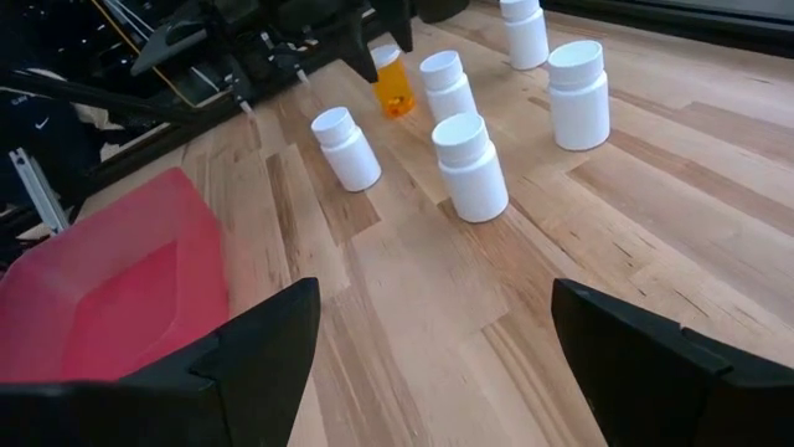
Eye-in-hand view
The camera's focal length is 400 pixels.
<question>What is the projected distance from the fingertips to the round white cap at pixel (x=439, y=67) along the approach direction? Roughly is fine. Write numbers in words.</question>
<answer>twenty-seven centimetres</answer>
<question>remaining gripper advance to the small cylindrical pill bottle at pixel (x=469, y=167)? Roughly is fine. Write numbers in words.</question>
<answer>sixteen centimetres</answer>
<question>Find the left/right offset of the small cylindrical pill bottle at pixel (x=469, y=167) relative to the tips of the gripper. Roughly is fine. Write numbers in words.</question>
<answer>right: three centimetres</answer>
<question>I'm the arm. In my wrist camera, how far is the round white cap at pixel (x=439, y=67) above or below where I'm pointing? Roughly is fine. Write numbers in words.</question>
<answer>up: six centimetres</answer>
